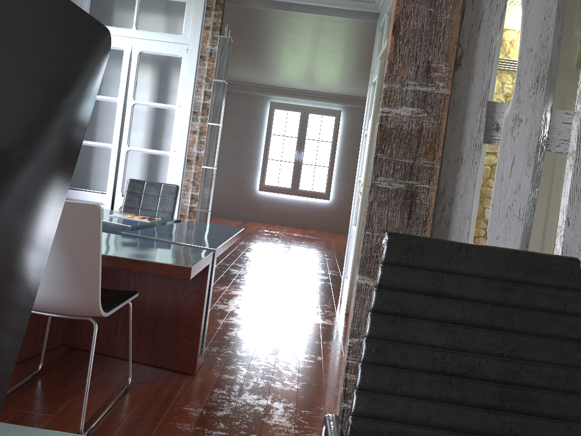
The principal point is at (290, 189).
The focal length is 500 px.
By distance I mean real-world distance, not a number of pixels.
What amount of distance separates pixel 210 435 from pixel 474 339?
1.46m

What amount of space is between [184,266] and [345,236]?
852 cm

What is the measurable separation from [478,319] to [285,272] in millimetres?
4798

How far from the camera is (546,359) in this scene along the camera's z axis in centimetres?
103

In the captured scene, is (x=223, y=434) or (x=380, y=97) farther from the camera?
(x=223, y=434)

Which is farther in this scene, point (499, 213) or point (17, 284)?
point (499, 213)

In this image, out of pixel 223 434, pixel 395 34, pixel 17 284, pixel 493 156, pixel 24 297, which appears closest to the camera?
pixel 17 284

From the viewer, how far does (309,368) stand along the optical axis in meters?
2.98

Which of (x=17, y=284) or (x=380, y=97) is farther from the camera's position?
(x=380, y=97)

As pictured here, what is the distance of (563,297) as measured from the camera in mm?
1046

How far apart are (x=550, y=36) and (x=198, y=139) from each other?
3594 mm

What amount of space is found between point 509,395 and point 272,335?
8.60 ft

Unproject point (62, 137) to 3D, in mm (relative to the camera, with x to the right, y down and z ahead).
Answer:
(-163, -37, 359)

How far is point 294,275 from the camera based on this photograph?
5.71 m

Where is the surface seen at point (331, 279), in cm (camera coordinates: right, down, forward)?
(47, 102, 577)

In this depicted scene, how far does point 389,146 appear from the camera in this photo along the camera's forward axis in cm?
135

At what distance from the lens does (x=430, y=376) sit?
1019 millimetres

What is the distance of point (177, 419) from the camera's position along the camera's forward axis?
2.18 meters

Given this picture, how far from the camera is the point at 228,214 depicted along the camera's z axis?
1124 centimetres

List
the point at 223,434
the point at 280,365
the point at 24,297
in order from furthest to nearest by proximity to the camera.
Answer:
the point at 280,365, the point at 223,434, the point at 24,297

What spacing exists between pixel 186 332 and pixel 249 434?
0.70m

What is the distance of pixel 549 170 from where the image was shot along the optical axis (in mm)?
3653

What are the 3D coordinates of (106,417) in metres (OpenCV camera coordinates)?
(-0.78, 0.96, 2.13)
